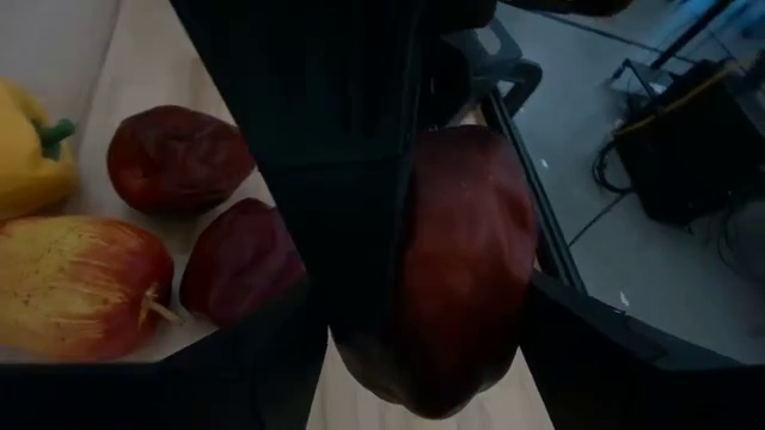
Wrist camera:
[INFO] gripper approach distance the tan stem seen at (155,306): 79 mm
[INFO] the dark red pepper seen at (179,159) lateral side relative to the gripper: Left
[INFO] the dark red pepper seen at (179,159) forward distance from tips along the approach axis: 129 mm
